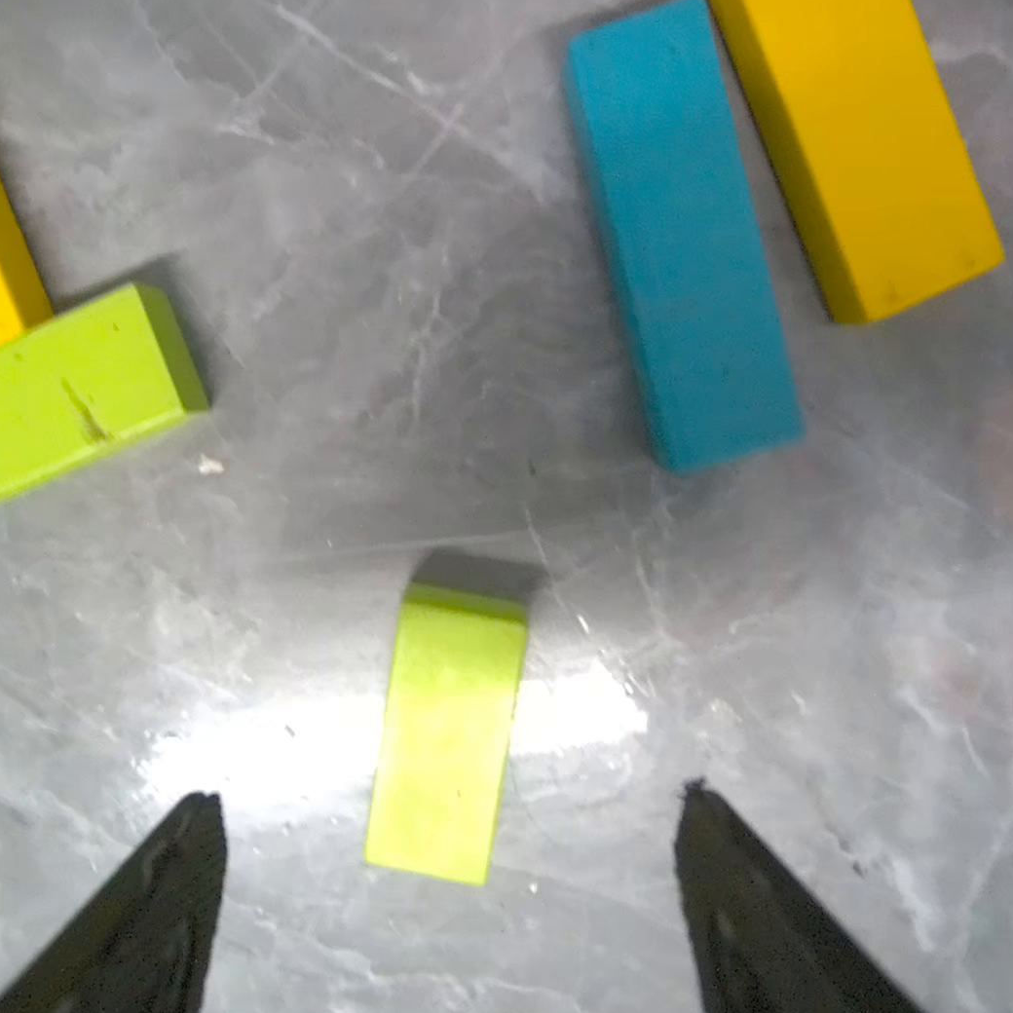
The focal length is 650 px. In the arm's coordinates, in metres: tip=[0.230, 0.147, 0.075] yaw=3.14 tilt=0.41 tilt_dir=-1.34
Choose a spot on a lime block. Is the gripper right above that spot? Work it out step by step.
Lime block: pixel (443, 736)
Spot straight below the gripper: (447, 680)
Gap right in the picture: about -0.001 m
Gap up in the picture: about -0.012 m
Picture right, in the arm's axes = (cos(yaw), sin(yaw)) = (cos(3.14), sin(3.14)) = (-1.000, 0.002)
Picture up, in the arm's axes = (-sin(yaw), cos(yaw)) = (-0.002, -1.000)
Move = gap right * picture right + gap up * picture up = -0.001 * (-1.000, 0.002) + (-0.012) * (-0.002, -1.000) = (0.001, 0.012) m
New position = tip + move = (0.230, 0.147) + (0.001, 0.012) = (0.231, 0.159) m
Length of the move = sqrt(0.001^2 + 0.012^2) = 0.012 m
Lined up (within 0.02 m)? 0.012 < 0.02, so yes
